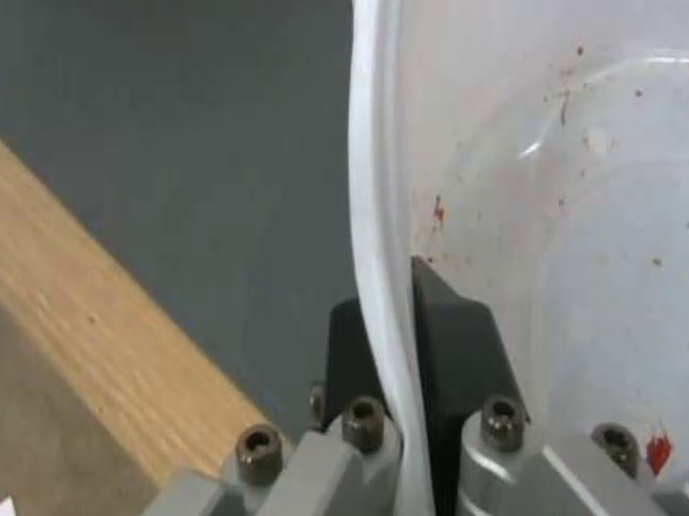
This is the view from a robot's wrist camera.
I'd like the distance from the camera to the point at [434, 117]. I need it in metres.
I'd estimate 0.167 m.

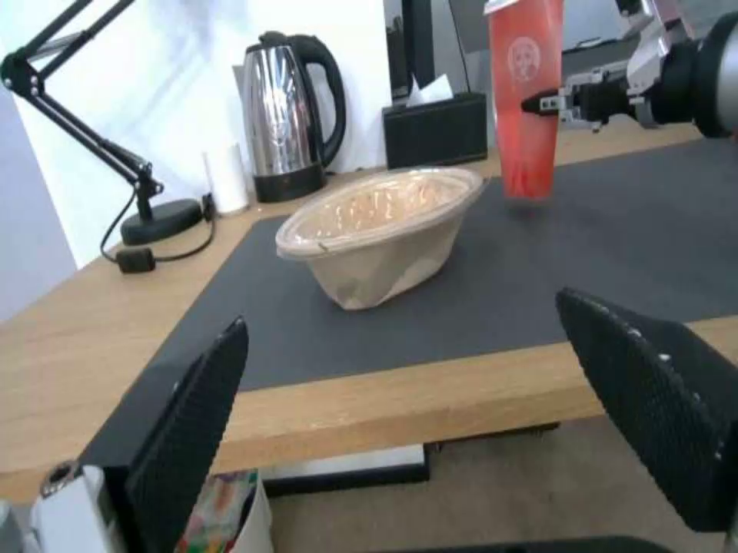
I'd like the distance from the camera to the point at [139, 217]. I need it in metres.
I'd estimate 0.716 m.

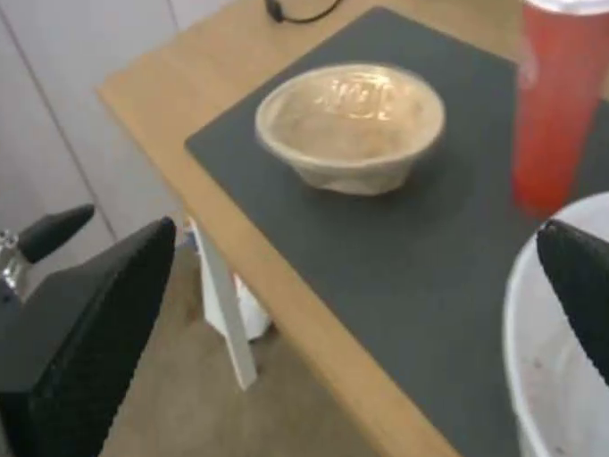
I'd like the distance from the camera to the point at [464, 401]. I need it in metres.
I'd estimate 0.342 m.

